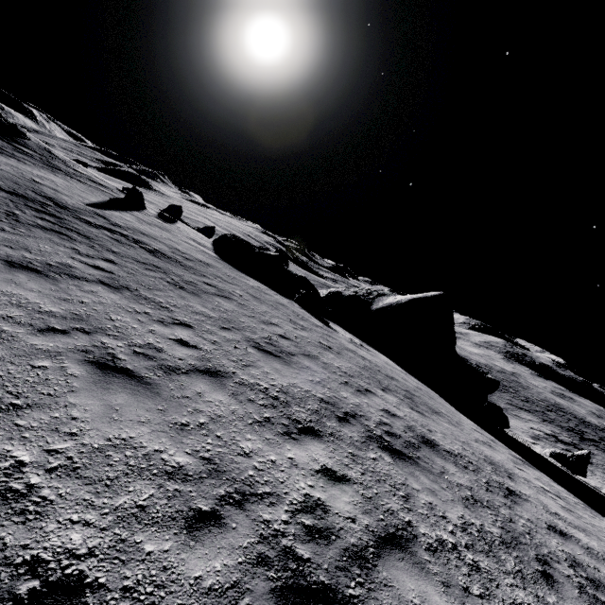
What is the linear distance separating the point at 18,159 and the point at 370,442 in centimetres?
2500

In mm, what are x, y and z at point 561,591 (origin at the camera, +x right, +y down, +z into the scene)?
(4155, 4624, 4844)

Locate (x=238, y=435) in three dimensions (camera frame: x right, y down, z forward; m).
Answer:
(-1.01, 2.10, 4.77)

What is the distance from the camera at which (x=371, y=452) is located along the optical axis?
616 cm

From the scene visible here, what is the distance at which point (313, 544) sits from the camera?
3.56 metres

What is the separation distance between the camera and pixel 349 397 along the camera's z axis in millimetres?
8195

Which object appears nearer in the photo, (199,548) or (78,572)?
(78,572)

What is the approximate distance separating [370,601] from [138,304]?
725cm

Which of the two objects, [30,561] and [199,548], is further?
[199,548]

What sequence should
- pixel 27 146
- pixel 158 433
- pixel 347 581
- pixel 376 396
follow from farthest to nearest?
pixel 27 146 > pixel 376 396 > pixel 158 433 > pixel 347 581

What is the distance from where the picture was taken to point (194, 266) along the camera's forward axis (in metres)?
14.1

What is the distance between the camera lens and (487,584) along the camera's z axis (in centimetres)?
424

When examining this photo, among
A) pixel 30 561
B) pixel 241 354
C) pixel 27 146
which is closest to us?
pixel 30 561

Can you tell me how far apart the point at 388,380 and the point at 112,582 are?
10.8 m

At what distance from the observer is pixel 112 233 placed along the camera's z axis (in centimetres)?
1298

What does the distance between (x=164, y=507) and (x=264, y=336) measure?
6522 millimetres

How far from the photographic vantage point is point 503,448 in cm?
1208

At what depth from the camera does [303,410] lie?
643 cm

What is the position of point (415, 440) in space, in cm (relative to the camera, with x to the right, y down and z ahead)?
(288, 350, 770)

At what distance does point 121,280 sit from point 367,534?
8.40m

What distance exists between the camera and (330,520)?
4.02 metres

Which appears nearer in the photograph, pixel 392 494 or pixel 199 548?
pixel 199 548

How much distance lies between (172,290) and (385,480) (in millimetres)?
7917
